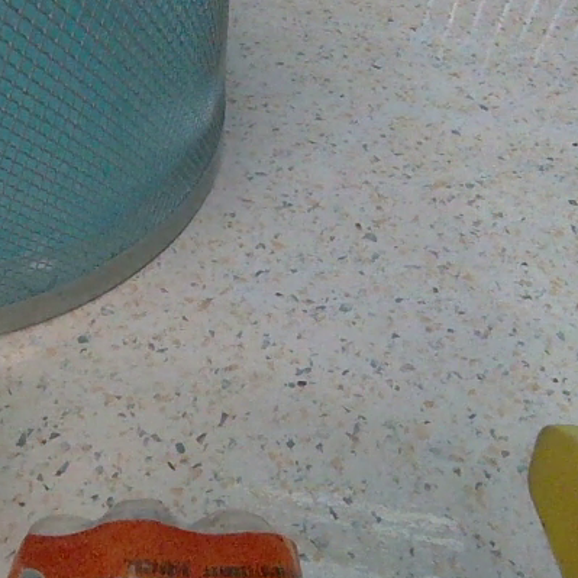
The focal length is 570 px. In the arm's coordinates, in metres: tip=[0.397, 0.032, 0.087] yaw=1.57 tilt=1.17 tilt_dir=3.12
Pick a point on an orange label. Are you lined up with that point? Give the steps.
Orange label: pixel (119, 552)
Going straight down, the gripper lands at: (238, 562)
Gap right in the picture ≈ -0.022 m
Gap up in the picture ≈ -0.012 m
Picture right, in the arm's axes = (cos(yaw), sin(yaw)) = (cos(1.57), sin(1.57)) = (0.001, 1.000)
Picture up, in the arm's axes = (-sin(yaw), cos(yaw)) = (-1.000, 0.001)
Move = gap right * picture right + gap up * picture up = -0.022 * (0.001, 1.000) + (-0.012) * (-1.000, 0.001) = (0.012, -0.022) m
Target = tip + move = (0.397, 0.032) + (0.012, -0.022) = (0.409, 0.010) m
Length of the move = sqrt(0.012^2 + (-0.022)^2) = 0.025 m
Lined up (within 0.02 m)? 0.025 >= 0.02, so no
